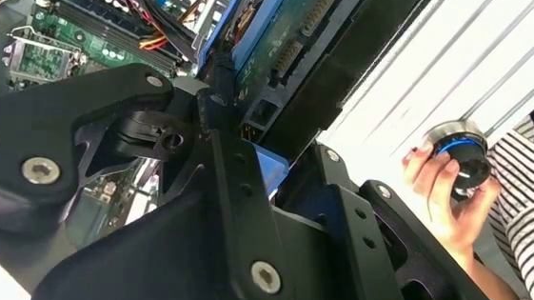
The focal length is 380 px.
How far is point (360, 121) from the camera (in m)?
0.44
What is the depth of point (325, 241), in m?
0.09
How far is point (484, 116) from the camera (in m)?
0.43
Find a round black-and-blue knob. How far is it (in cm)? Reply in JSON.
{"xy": [459, 158], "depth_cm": 40.6}
